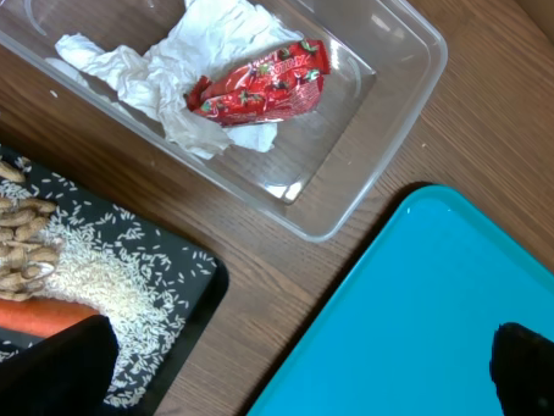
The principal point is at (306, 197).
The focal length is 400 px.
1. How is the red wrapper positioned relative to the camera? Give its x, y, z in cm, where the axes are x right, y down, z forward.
(-2.8, -8.3, 30.8)
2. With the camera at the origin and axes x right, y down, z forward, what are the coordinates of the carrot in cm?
(-21.5, 9.7, 31.7)
